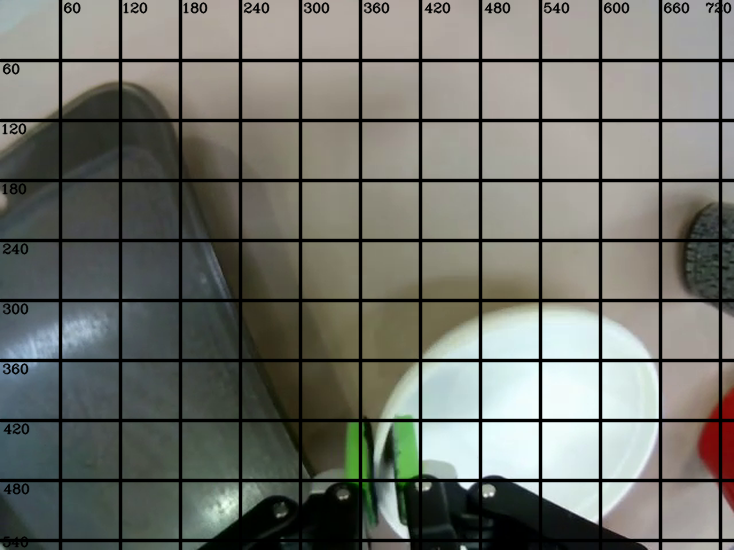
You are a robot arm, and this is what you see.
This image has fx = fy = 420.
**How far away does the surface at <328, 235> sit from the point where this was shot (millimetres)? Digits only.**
155

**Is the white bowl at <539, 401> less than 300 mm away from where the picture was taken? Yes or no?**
Yes

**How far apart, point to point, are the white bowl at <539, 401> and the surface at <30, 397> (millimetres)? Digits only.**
251

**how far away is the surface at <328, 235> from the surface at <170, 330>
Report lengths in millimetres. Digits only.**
78

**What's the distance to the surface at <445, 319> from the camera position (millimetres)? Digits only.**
165

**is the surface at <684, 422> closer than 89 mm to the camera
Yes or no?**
No

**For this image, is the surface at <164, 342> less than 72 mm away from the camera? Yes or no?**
No

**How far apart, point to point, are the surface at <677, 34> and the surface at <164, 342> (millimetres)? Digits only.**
280

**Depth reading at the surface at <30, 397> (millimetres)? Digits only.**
167

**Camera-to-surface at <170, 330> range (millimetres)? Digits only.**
161

